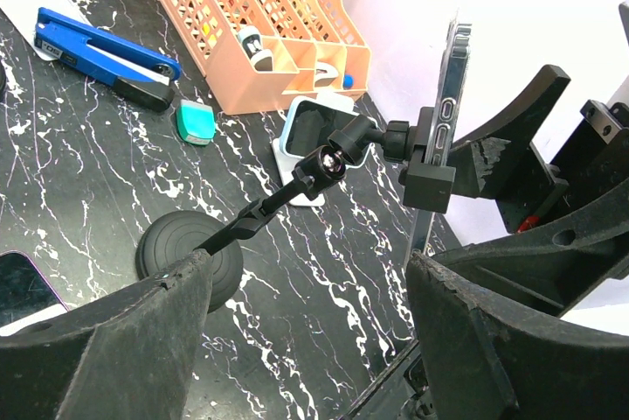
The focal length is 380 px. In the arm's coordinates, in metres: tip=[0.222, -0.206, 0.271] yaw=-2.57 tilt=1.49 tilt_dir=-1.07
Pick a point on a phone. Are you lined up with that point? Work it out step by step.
Phone: at (5, 297)
Going straight down, the gripper lands at: (126, 368)
Gap right in the image ~ -0.102 m
Gap up in the image ~ 0.038 m
Image right, in the arm's axes = (cos(yaw), sin(yaw)) = (cos(-2.57), sin(-2.57)) = (-0.841, -0.541)
Image up, in the arm's axes = (-sin(yaw), cos(yaw)) = (0.541, -0.841)
Move = gap right * image right + gap up * image up = -0.102 * (-0.841, -0.541) + 0.038 * (0.541, -0.841) = (0.106, 0.023) m
Goal = tip + move = (0.222, -0.206) + (0.106, 0.023) = (0.328, -0.183) m
Distance to move = sqrt(0.106**2 + 0.023**2) = 0.108 m
Lined up (within 0.02 m)? 0.108 >= 0.02, so no
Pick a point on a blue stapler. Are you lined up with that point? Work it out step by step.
Blue stapler: at (113, 60)
Going straight down, the gripper lands at: (126, 368)
Gap right in the image ~ -0.103 m
Gap up in the image ~ 0.311 m
Image right, in the arm's axes = (cos(yaw), sin(yaw)) = (cos(-2.57), sin(-2.57)) = (-0.841, -0.541)
Image up, in the arm's axes = (-sin(yaw), cos(yaw)) = (0.541, -0.841)
Move = gap right * image right + gap up * image up = -0.103 * (-0.841, -0.541) + 0.311 * (0.541, -0.841) = (0.255, -0.206) m
Goal = tip + move = (0.222, -0.206) + (0.255, -0.206) = (0.477, -0.412) m
Distance to move = sqrt(0.255**2 + (-0.206)**2) = 0.328 m
Lined up (within 0.02 m)? 0.328 >= 0.02, so no
